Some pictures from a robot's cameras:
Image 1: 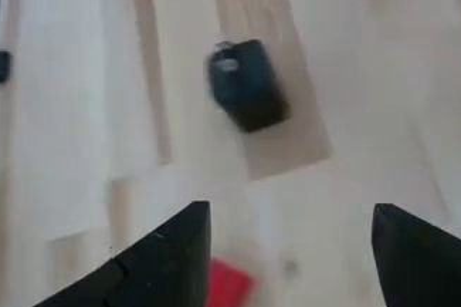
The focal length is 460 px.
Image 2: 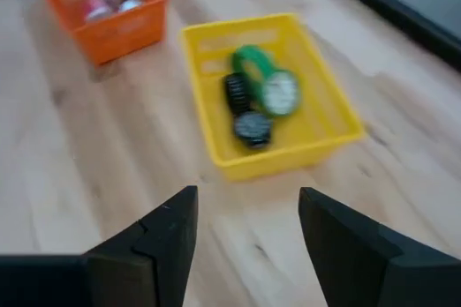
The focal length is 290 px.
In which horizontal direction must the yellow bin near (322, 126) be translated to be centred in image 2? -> left
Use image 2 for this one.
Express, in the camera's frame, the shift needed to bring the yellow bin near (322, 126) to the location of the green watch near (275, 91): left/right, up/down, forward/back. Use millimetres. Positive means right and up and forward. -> (-39, +33, +10)
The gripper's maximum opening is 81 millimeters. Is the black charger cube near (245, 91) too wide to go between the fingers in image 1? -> no
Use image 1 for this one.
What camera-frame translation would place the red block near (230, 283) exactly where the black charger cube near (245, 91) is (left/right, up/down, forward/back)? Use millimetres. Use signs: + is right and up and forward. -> (+7, +91, +11)
